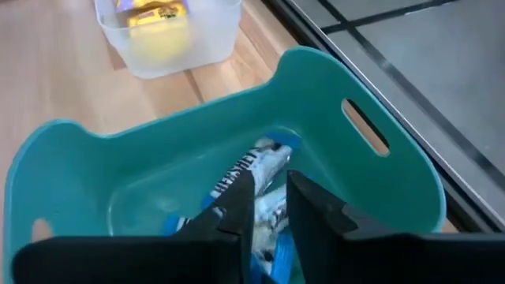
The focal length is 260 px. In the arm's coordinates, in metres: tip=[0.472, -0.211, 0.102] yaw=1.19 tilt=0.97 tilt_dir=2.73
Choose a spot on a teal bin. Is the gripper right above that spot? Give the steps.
Teal bin: at (104, 184)
Where the gripper would land: (262, 235)
Gap right in the picture ≈ -0.113 m
Gap up in the picture ≈ 0.033 m
Picture right, in the arm's axes = (cos(yaw), sin(yaw)) = (cos(1.19), sin(1.19)) = (0.372, 0.928)
Picture up, in the arm's axes = (-sin(yaw), cos(yaw)) = (-0.928, 0.372)
Move = gap right × picture right + gap up × picture up = -0.113 × (0.372, 0.928) + 0.033 × (-0.928, 0.372) = (-0.073, -0.093) m
New position = tip + move = (0.472, -0.211) + (-0.073, -0.093) = (0.399, -0.304) m
Distance to move = √((-0.073)² + (-0.093)²) = 0.118 m
Lined up (within 0.02 m)? 0.118 ≥ 0.02, so no
